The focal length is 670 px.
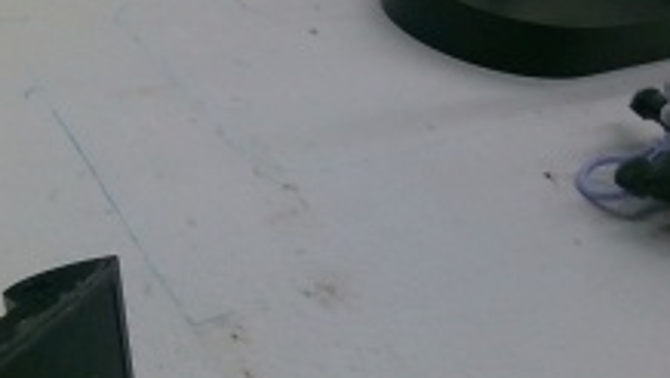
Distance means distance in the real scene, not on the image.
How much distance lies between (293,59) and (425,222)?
0.135 m

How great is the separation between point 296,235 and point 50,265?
78 mm

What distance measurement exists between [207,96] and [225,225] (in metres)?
0.089

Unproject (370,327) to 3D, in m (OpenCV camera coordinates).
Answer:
(0.011, 0.043, 0.203)

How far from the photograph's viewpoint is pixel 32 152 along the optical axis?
252 millimetres

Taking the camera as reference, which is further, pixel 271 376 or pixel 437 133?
pixel 437 133

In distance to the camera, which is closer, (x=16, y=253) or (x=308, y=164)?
(x=16, y=253)

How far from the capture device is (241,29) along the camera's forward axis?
14.40 inches

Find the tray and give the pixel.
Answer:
(567,19)

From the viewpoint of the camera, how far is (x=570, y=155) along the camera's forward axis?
1.012ft

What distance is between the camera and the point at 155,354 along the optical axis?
185 millimetres

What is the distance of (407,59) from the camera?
14.43 inches

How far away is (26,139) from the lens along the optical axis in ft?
0.850

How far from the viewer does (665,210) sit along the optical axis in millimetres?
281

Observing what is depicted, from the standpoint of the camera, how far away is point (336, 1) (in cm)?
41.9

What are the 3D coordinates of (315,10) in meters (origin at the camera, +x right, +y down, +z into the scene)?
(-0.011, -0.103, 0.402)

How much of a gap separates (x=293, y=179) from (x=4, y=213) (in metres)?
0.099
